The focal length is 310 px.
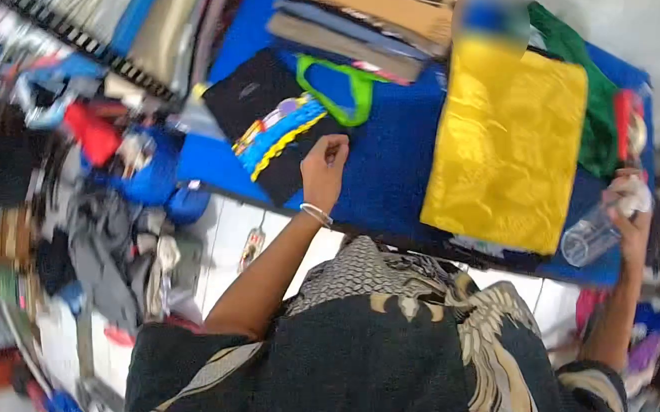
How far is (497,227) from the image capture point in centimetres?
35.2

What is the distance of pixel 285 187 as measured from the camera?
0.60 metres

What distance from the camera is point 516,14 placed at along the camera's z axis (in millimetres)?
405

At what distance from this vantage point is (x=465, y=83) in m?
0.36

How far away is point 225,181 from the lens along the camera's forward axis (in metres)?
0.63

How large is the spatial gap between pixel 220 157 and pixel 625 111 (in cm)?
85.9

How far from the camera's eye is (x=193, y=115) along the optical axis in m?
0.64

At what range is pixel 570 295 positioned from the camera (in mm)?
1103

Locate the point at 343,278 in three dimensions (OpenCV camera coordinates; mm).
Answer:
(13, 75, 309)

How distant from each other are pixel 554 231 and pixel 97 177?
163.6cm

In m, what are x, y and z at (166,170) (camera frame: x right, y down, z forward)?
(-0.685, -0.137, 1.148)

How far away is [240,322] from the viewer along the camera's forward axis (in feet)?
1.16

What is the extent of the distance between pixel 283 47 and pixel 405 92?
11.50 inches

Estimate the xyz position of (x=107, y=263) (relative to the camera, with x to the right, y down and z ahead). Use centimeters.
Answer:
(-87.4, 24.4, 96.0)

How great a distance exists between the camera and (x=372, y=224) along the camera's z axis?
578mm
